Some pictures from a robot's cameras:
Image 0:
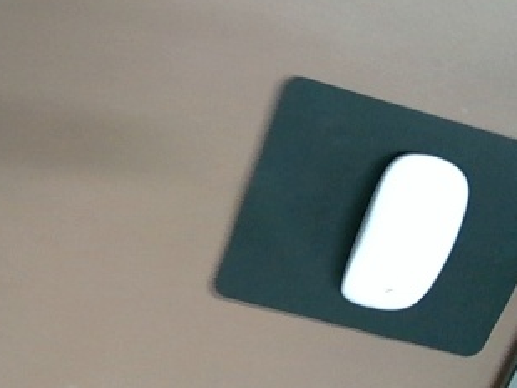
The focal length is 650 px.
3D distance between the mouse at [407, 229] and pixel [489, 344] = 13cm
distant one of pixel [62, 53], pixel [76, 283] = pixel [76, 283]
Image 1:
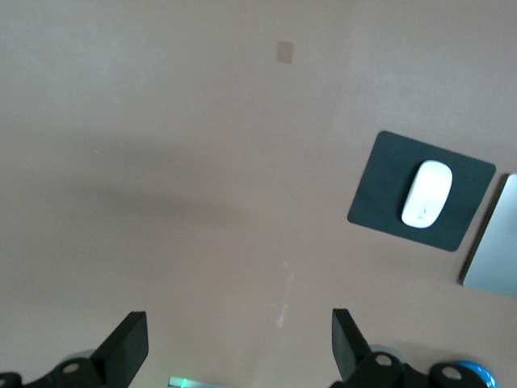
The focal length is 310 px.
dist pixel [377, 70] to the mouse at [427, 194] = 21cm
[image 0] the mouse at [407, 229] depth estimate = 43cm
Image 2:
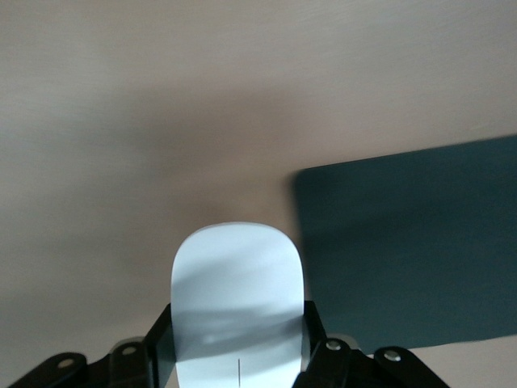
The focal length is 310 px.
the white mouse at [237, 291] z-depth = 14cm
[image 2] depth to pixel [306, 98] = 18cm
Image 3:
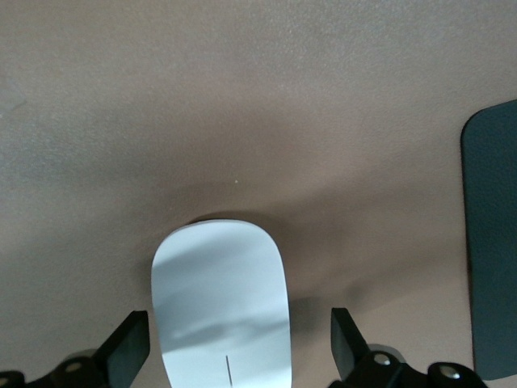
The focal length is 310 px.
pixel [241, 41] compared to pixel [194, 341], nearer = pixel [241, 41]
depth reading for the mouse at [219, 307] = 14cm
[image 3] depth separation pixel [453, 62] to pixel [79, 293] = 2cm
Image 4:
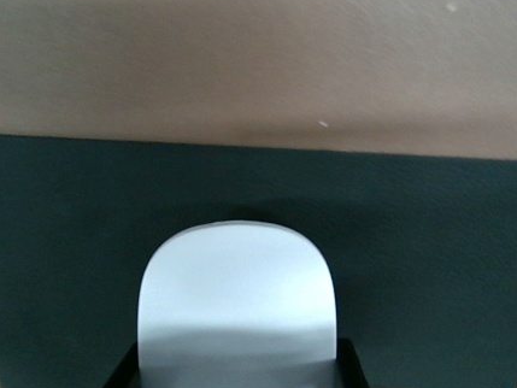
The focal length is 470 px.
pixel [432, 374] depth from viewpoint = 19cm
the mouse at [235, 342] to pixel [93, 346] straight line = 7cm
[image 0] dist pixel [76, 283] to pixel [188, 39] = 18cm
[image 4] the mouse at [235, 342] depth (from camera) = 14cm
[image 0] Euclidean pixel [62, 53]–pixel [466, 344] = 35cm
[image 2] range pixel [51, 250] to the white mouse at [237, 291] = 15cm
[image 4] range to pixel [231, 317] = 14cm
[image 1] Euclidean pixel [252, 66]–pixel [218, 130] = 11cm
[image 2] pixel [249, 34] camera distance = 16cm
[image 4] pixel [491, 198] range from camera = 16cm
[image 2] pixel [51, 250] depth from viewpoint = 21cm
